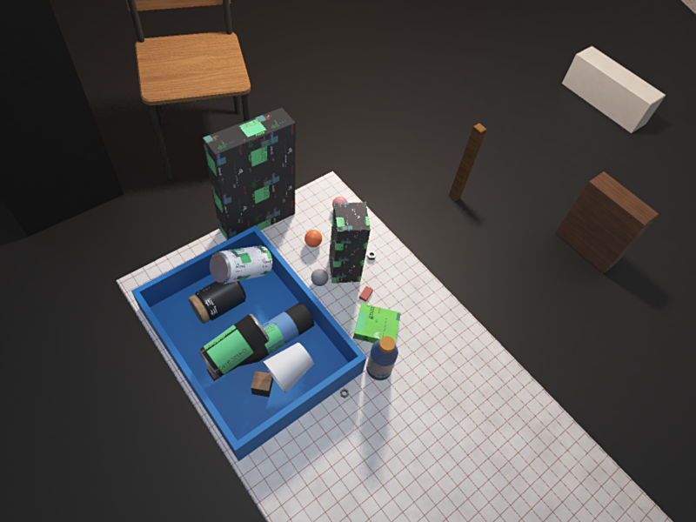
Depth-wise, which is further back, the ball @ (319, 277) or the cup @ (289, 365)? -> ball
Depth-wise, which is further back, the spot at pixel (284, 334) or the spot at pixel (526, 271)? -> spot at pixel (526, 271)
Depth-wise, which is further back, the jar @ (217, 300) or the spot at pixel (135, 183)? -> spot at pixel (135, 183)
